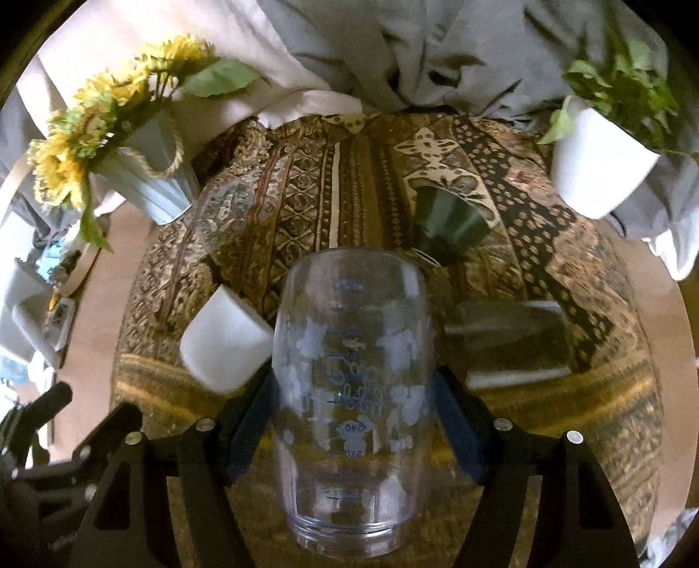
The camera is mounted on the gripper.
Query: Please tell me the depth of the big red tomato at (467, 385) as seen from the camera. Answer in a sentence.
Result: No big red tomato in view, so I can't say.
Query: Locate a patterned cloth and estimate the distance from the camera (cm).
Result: (350, 184), 29.7 centimeters
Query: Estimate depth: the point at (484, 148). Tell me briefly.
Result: Around 31.9 centimeters.
